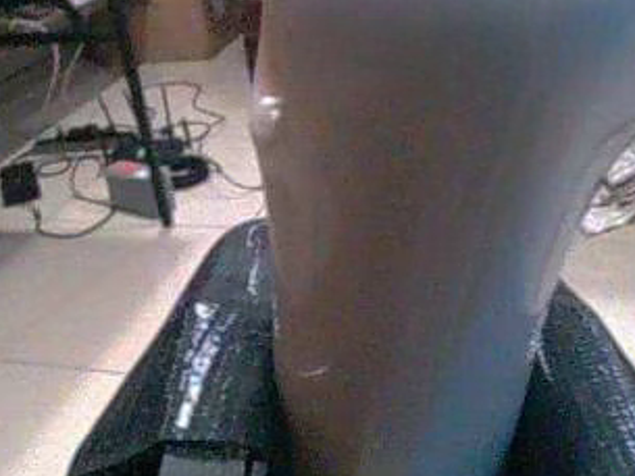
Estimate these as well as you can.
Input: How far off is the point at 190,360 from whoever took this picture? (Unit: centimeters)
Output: 6.7 cm
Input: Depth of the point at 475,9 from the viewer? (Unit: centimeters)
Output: 5.6 cm
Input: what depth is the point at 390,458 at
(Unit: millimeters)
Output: 63 mm
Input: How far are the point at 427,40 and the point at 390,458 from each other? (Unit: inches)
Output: 1.2 in
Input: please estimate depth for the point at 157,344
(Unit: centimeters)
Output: 7.6 cm
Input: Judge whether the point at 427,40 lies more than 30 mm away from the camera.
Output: yes
